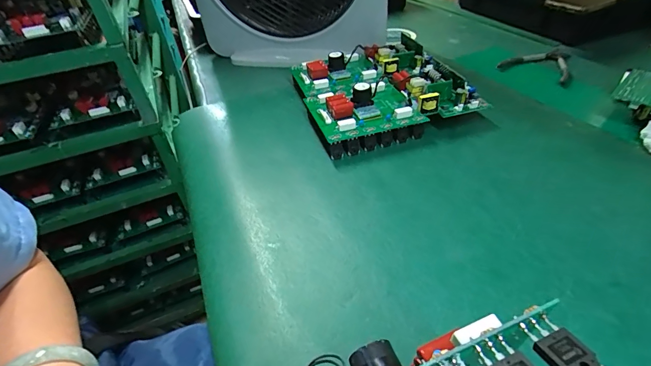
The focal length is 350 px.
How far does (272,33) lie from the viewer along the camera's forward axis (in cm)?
68.1

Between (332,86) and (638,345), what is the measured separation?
0.444 metres

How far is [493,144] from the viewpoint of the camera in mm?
455

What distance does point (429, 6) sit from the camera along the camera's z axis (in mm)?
912

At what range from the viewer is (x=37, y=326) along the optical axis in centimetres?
28.0

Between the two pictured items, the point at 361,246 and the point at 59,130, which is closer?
the point at 361,246

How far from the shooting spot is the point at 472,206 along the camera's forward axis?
371mm

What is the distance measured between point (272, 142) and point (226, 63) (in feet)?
1.080

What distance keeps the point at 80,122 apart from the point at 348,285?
0.493 m

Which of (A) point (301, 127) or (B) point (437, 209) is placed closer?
(B) point (437, 209)

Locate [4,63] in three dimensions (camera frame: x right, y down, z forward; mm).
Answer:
(-402, -151, 441)

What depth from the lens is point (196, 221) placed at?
38.7 centimetres

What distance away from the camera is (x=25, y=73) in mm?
450

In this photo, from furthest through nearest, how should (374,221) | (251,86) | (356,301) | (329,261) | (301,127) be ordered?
(251,86)
(301,127)
(374,221)
(329,261)
(356,301)

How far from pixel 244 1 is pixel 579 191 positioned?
61.2 cm

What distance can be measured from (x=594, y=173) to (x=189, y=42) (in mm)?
833

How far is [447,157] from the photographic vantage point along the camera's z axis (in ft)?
1.453

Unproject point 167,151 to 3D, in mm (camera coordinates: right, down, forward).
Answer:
(-260, -52, 578)

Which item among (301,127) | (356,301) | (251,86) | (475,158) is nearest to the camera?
(356,301)

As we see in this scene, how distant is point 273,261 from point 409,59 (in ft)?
1.303

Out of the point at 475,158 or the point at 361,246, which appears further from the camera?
the point at 475,158

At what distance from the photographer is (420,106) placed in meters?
0.470

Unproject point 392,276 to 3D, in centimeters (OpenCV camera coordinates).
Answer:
(6.0, 8.3, 31.2)
